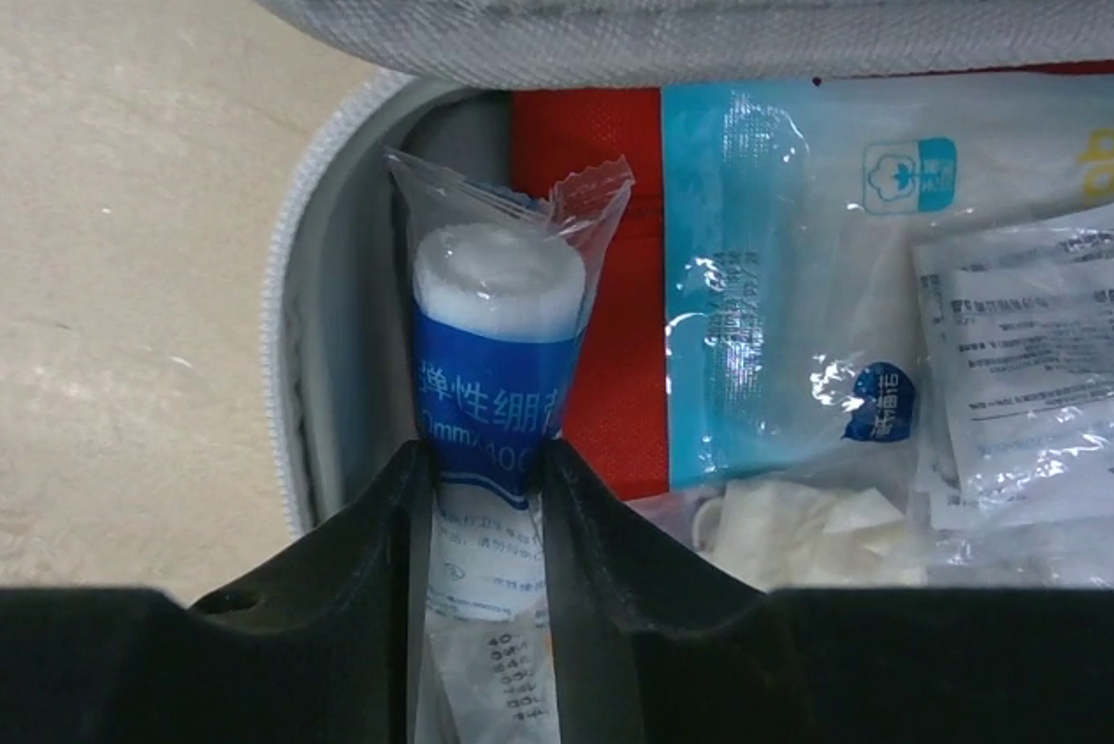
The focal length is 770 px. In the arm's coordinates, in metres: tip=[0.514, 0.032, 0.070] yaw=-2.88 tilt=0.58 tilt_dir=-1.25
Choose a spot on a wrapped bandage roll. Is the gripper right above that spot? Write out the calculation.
Wrapped bandage roll: pixel (499, 326)
Spot straight below the gripper: (485, 451)
Gap right in the picture ~ 0.003 m
Gap up in the picture ~ 0.029 m
Picture right, in the arm's axes = (cos(yaw), sin(yaw)) = (cos(-2.88), sin(-2.88)) = (-0.966, -0.259)
Picture up, in the arm's axes = (-sin(yaw), cos(yaw)) = (0.259, -0.966)
Move = gap right * picture right + gap up * picture up = 0.003 * (-0.966, -0.259) + 0.029 * (0.259, -0.966) = (0.005, -0.029) m
Goal = tip + move = (0.514, 0.032) + (0.005, -0.029) = (0.519, 0.003) m
Length of the move = sqrt(0.005**2 + (-0.029)**2) = 0.029 m
Lined up (within 0.02 m)? 0.029 >= 0.02, so no
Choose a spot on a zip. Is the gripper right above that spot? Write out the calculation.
Zip: pixel (274, 343)
Spot straight below the gripper: (485, 451)
Gap right in the picture ~ -0.028 m
Gap up in the picture ~ 0.031 m
Picture right, in the arm's axes = (cos(yaw), sin(yaw)) = (cos(-2.88), sin(-2.88)) = (-0.966, -0.259)
Picture up, in the arm's axes = (-sin(yaw), cos(yaw)) = (0.259, -0.966)
Move = gap right * picture right + gap up * picture up = -0.028 * (-0.966, -0.259) + 0.031 * (0.259, -0.966) = (0.035, -0.023) m
Goal = tip + move = (0.514, 0.032) + (0.035, -0.023) = (0.549, 0.009) m
Length of the move = sqrt(0.035**2 + (-0.023)**2) = 0.042 m
Lined up (within 0.02 m)? 0.042 >= 0.02, so no
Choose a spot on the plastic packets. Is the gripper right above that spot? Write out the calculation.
Plastic packets: pixel (1070, 343)
Spot straight below the gripper: (485, 451)
Gap right in the picture ~ 0.109 m
Gap up in the picture ~ 0.023 m
Picture right, in the arm's axes = (cos(yaw), sin(yaw)) = (cos(-2.88), sin(-2.88)) = (-0.966, -0.259)
Picture up, in the arm's axes = (-sin(yaw), cos(yaw)) = (0.259, -0.966)
Move = gap right * picture right + gap up * picture up = 0.109 * (-0.966, -0.259) + 0.023 * (0.259, -0.966) = (-0.099, -0.050) m
Goal = tip + move = (0.514, 0.032) + (-0.099, -0.050) = (0.415, -0.018) m
Length of the move = sqrt((-0.099)**2 + (-0.050)**2) = 0.111 m
Lined up (within 0.02 m)? 0.111 >= 0.02, so no
